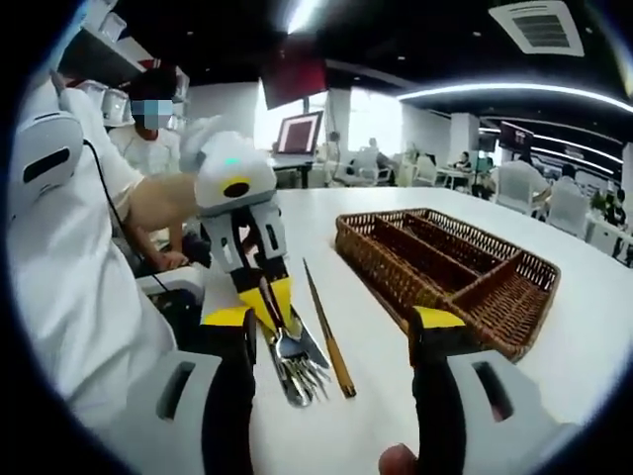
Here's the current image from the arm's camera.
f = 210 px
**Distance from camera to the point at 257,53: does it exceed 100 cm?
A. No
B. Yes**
B. Yes

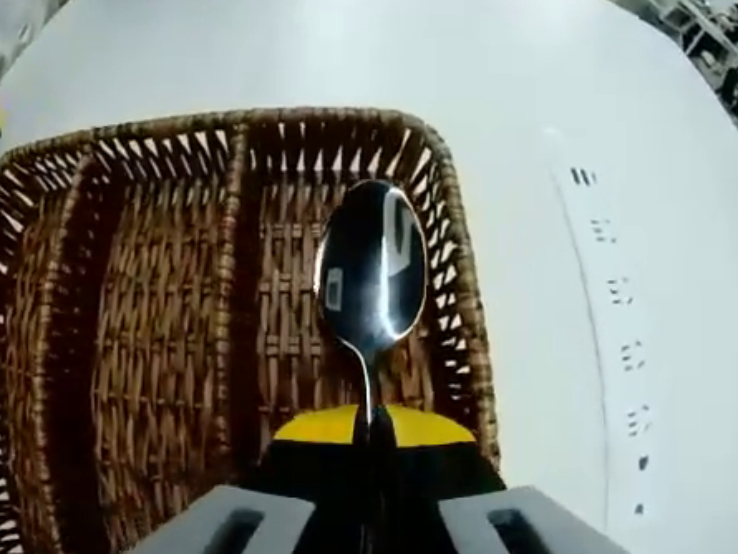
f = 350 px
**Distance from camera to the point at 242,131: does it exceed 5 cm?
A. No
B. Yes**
B. Yes

